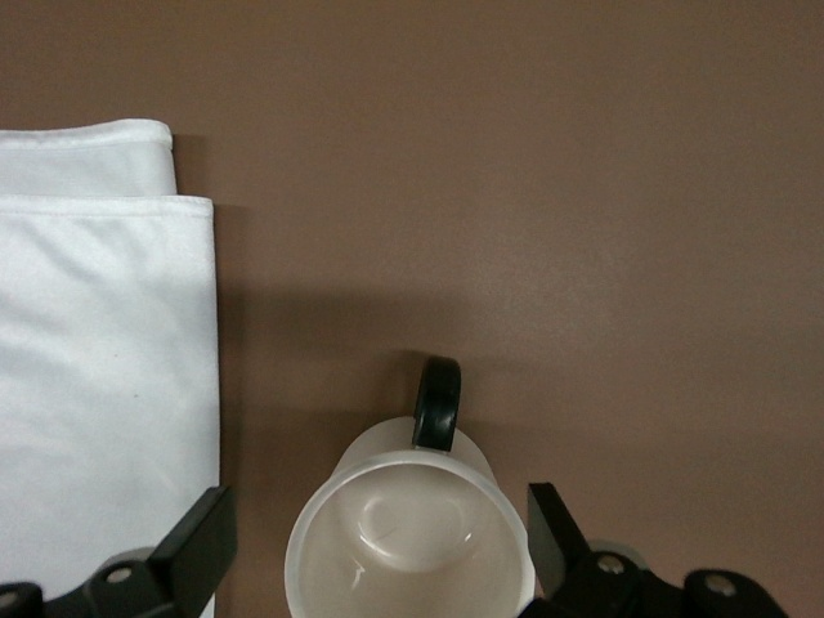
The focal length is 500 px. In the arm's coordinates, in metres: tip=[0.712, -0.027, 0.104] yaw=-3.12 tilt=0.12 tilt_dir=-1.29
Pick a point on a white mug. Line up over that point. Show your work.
White mug: at (410, 533)
Going straight down, the gripper lands at: (389, 461)
Offset right in the picture: about 0.006 m
Offset up in the picture: about -0.060 m
Picture right, in the arm's axes = (cos(yaw), sin(yaw)) = (cos(-3.12), sin(-3.12)) = (-1.000, -0.022)
Picture up, in the arm's axes = (-sin(yaw), cos(yaw)) = (0.022, -1.000)
Move = offset right * picture right + offset up * picture up = 0.006 * (-1.000, -0.022) + (-0.060) * (0.022, -1.000) = (-0.007, 0.060) m
Goal = tip + move = (0.712, -0.027) + (-0.007, 0.060) = (0.705, 0.033) m
Distance to move = sqrt((-0.007)^2 + 0.060^2) = 0.060 m
Lined up already (within 0.02 m)? 0.060 >= 0.02, so no
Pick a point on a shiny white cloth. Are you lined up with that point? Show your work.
Shiny white cloth: at (110, 424)
Going straight down, the gripper lands at: (389, 461)
Offset right in the picture: about -0.160 m
Offset up in the picture: about 0.000 m
Picture right, in the arm's axes = (cos(yaw), sin(yaw)) = (cos(-3.12), sin(-3.12)) = (-1.000, -0.022)
Picture up, in the arm's axes = (-sin(yaw), cos(yaw)) = (0.022, -1.000)
Move = offset right * picture right + offset up * picture up = -0.160 * (-1.000, -0.022) + 0.000 * (0.022, -1.000) = (0.160, 0.004) m
Goal = tip + move = (0.712, -0.027) + (0.160, 0.004) = (0.872, -0.023) m
Distance to move = sqrt(0.160^2 + 0.004^2) = 0.160 m
Lined up (within 0.02 m)? 0.160 >= 0.02, so no
